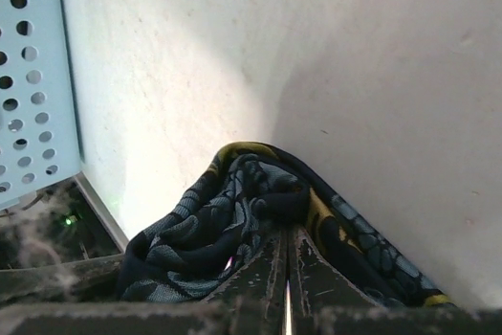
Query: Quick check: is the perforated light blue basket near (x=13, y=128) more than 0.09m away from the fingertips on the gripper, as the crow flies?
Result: Yes.
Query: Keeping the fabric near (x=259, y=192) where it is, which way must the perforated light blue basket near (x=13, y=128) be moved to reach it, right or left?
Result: Right.
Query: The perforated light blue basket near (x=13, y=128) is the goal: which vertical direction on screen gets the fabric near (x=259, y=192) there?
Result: Up.
